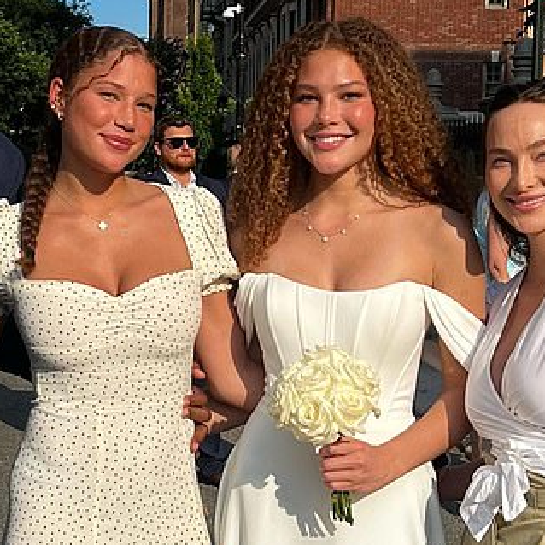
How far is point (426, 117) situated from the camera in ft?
12.5

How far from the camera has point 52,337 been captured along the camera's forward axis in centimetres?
346

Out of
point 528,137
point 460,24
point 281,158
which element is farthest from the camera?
point 460,24

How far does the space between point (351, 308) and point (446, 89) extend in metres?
41.9

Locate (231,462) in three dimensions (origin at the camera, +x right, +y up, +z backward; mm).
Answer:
(-120, -560, -3806)

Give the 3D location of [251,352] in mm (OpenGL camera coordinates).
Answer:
(-63, -248, -3998)

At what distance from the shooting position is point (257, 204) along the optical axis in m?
4.00

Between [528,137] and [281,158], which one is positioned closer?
[528,137]

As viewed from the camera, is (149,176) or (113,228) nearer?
(113,228)

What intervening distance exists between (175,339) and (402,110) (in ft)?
3.05

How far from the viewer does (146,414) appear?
11.5 ft

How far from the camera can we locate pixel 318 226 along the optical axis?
3844 millimetres

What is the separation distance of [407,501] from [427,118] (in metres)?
1.10

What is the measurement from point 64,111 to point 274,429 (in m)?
1.08

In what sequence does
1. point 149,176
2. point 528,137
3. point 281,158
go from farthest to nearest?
point 149,176, point 281,158, point 528,137

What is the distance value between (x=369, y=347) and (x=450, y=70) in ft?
138

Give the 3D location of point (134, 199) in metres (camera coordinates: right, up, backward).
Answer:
(-0.40, 0.21, -3.75)

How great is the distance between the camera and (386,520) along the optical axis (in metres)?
3.54

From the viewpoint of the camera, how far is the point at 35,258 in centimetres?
355

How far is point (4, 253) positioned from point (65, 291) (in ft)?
0.74

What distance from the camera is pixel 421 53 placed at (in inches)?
1750

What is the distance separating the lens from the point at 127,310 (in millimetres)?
3488
